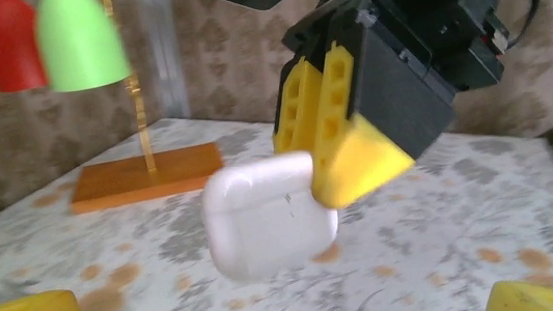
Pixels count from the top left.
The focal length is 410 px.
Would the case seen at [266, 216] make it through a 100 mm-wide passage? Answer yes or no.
yes
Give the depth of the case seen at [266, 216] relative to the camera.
5.9 in
